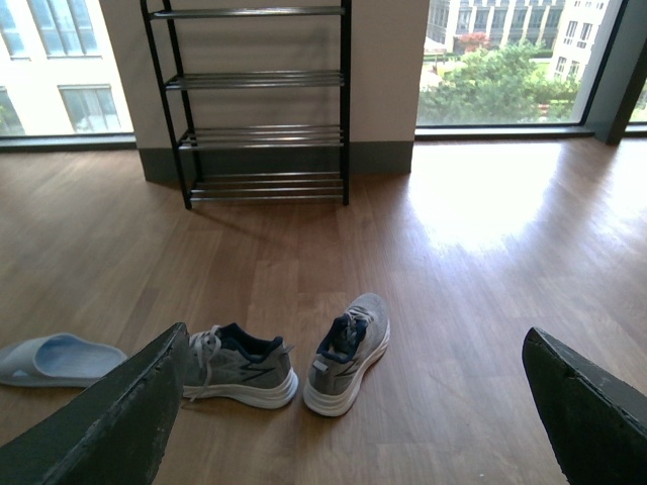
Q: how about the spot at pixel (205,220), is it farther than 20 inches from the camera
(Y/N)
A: Y
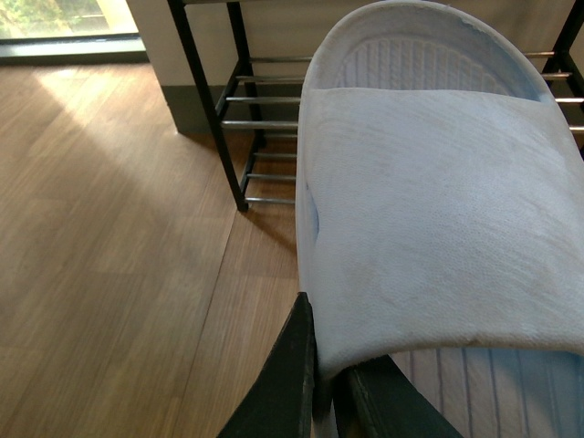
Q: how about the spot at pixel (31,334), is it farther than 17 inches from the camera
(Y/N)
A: Y
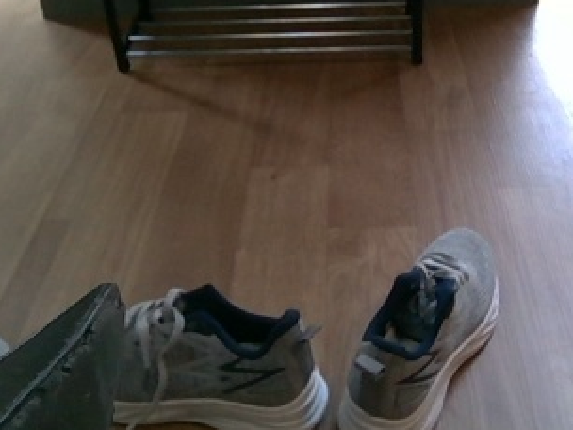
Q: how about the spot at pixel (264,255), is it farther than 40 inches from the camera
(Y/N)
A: N
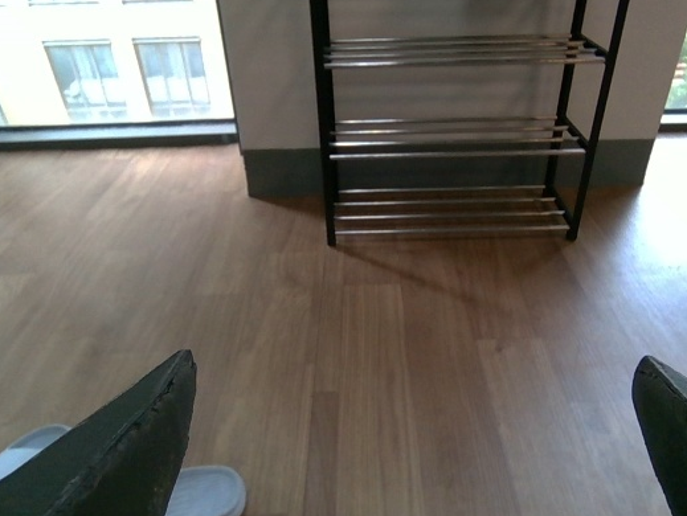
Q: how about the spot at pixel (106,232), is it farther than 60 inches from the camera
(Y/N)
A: N
